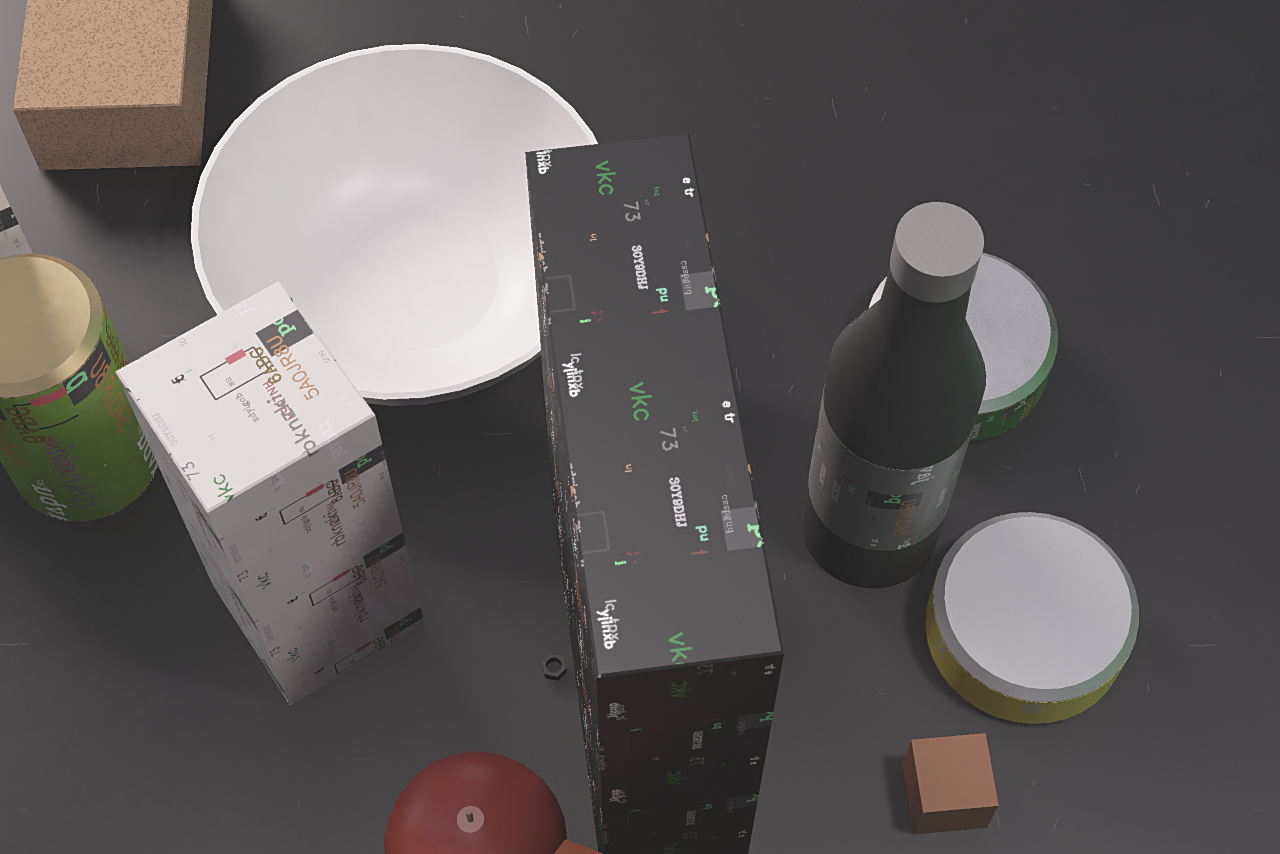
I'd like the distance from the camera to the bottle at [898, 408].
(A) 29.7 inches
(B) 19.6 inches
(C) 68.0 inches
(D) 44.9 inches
(A)

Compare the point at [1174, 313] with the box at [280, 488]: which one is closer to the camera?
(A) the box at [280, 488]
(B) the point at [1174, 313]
(A)

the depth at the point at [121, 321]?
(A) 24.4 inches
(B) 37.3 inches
(B)

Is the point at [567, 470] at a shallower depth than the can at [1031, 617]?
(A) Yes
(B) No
(A)

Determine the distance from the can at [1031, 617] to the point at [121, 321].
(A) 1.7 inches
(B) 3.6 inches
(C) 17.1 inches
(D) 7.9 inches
(C)

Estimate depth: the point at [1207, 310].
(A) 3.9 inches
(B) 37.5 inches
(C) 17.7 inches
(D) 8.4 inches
(B)

